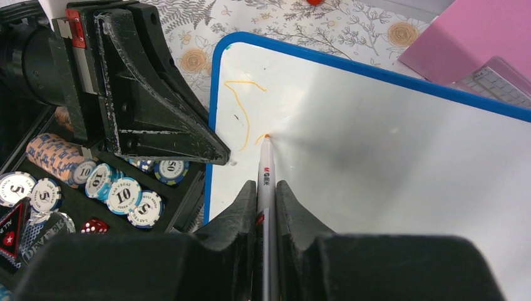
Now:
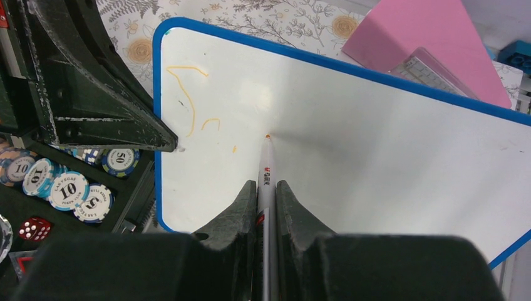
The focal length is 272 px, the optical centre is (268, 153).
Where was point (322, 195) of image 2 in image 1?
[378, 220]
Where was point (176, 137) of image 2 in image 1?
[229, 151]
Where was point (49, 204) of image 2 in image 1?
[107, 207]
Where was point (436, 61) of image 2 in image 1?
[515, 71]
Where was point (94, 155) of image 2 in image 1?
[148, 163]
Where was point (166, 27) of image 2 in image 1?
[228, 43]
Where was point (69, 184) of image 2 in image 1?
[125, 189]
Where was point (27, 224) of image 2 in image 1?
[87, 224]
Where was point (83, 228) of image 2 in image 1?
[135, 232]
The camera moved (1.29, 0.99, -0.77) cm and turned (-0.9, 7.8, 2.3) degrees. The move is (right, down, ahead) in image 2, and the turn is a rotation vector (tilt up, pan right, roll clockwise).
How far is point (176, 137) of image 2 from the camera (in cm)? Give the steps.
In image 1: (229, 151)
Lens distortion: small
With the camera's turn undone = (229, 151) rotated by (0.9, -7.8, -2.3) degrees = (190, 149)
Shift in x = 190 − 176 = 14 px
Pixels from centre = 190 − 268 = -78 px
Depth = (focal length × move right − pixels from centre × move ahead) ÷ shift = (272 × 1.29 − (-78) × (-0.77)) ÷ 14 = (350.88 − 60.06) ÷ 14 = 290.82 ÷ 14 = 20.8 cm
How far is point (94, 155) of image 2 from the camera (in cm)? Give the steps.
In image 1: (148, 163)
Lens distortion: small
With the camera's turn undone = (148, 163) rotated by (0.9, -7.8, -2.3) degrees = (101, 165)
Shift in y = 165 − 155 = 10 px
Pixels from centre = 165 − 153 = 12 px
Depth = (focal length × move down − pixels from centre × move ahead) ÷ shift = (272 × 0.99 − 12 × (-0.77)) ÷ 10 = (269.28 − (-9.24)) ÷ 10 = 278.52 ÷ 10 = 27.9 cm
